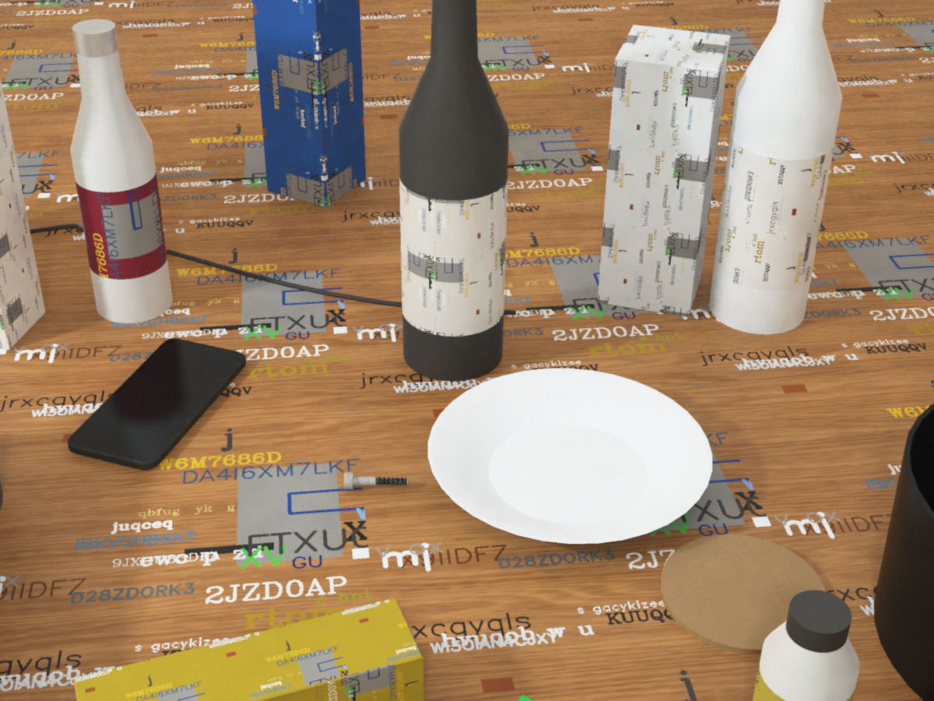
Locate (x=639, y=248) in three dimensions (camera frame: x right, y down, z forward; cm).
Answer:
(13.5, -7.9, 106.3)

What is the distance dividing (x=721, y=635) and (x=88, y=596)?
37.7cm

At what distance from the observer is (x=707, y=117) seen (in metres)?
0.99

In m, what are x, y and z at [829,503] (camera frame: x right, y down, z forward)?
(0.239, 0.101, 0.895)

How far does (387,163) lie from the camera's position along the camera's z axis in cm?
131.2

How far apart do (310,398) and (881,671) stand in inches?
17.16

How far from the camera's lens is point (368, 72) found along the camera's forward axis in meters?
1.50

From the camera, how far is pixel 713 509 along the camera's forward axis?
0.89 m

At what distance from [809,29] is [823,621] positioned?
0.47 meters

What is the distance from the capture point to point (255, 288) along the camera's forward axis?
1.11 meters

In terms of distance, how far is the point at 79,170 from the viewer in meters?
1.00

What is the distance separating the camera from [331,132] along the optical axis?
120.6 centimetres

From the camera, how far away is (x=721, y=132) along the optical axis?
137.7 cm

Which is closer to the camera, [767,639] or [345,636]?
[767,639]

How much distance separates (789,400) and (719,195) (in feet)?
1.07

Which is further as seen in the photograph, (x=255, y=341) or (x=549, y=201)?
(x=549, y=201)

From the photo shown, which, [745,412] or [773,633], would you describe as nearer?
[773,633]

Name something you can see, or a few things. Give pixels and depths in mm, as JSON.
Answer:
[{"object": "coaster", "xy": [733, 589], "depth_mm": 821}, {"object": "box", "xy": [661, 167], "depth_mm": 1021}]
